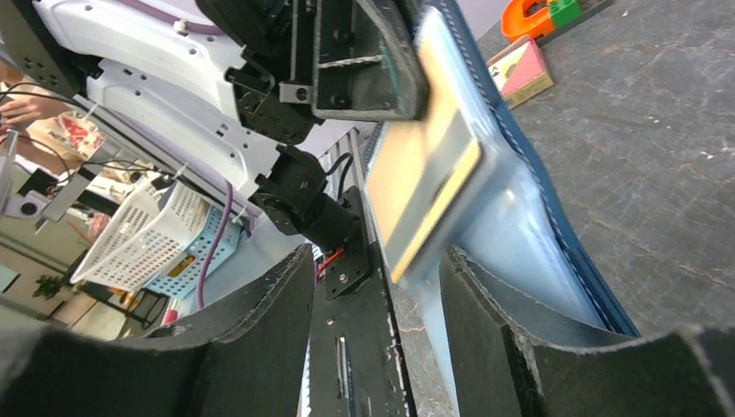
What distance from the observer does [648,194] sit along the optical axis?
11.92 inches

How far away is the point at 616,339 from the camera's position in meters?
0.07

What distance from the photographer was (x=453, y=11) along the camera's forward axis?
0.13 meters

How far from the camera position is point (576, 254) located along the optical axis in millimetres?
100

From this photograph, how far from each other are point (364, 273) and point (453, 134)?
0.38m

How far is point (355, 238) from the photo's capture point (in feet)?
1.79

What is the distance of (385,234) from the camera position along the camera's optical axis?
0.565 feet

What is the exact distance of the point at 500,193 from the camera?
4.44 inches

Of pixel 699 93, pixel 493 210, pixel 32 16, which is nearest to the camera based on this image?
pixel 493 210

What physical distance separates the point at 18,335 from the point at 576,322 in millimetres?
81

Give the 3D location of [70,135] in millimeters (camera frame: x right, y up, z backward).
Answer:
(-518, 128, -740)

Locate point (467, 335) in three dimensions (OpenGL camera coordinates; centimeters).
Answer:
(2.4, -3.1, -10.0)

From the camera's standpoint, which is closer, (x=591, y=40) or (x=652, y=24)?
(x=652, y=24)

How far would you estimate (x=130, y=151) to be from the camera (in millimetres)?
777

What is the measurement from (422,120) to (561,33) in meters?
0.47

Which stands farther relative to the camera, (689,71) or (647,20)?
(647,20)

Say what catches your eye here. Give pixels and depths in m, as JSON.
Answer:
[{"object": "tan credit card", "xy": [423, 177], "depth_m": 0.139}, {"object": "card holder", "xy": [526, 233], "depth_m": 0.108}]

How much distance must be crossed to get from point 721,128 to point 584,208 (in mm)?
108
